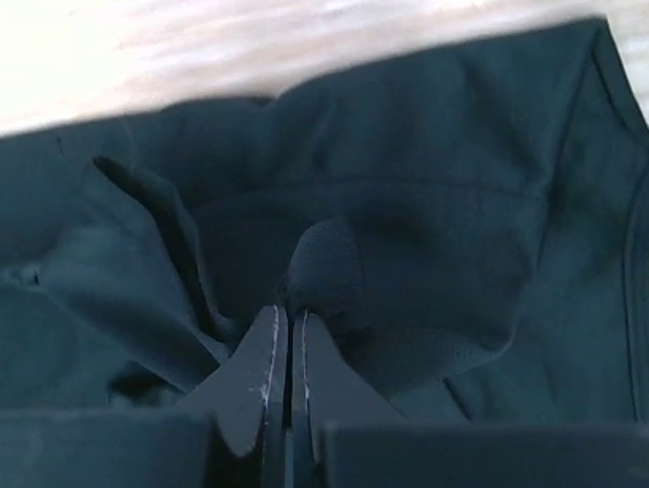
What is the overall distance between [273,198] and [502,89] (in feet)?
0.30

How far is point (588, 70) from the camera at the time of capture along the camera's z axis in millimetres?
200

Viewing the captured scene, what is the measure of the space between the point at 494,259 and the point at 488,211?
0.65 inches

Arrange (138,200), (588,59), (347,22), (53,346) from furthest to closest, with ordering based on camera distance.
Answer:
(53,346)
(138,200)
(347,22)
(588,59)

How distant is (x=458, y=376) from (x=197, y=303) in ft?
0.34

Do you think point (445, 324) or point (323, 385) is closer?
point (323, 385)

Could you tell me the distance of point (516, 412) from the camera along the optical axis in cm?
21.9

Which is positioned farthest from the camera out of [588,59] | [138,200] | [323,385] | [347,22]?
[138,200]

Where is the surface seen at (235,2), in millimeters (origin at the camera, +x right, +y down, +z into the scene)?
(-34, -91, 233)

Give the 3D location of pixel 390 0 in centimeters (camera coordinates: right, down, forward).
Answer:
(2.3, -8.5, 21.7)

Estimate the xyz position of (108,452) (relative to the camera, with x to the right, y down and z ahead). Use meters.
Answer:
(-0.012, 0.011, 0.033)

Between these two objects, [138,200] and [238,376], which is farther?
[138,200]

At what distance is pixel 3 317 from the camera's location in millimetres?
285

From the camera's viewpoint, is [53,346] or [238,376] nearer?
[238,376]

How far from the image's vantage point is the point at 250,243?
23.9cm

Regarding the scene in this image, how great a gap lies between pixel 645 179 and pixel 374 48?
10.0 centimetres

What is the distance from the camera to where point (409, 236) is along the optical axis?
0.22m

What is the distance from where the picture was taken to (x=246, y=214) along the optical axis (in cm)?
23.9

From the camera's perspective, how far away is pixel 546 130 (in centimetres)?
20.4

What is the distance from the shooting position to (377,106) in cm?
22.0

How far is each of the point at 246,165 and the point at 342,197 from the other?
40mm

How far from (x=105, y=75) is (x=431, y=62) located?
5.27 inches

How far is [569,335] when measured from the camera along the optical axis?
8.28 inches
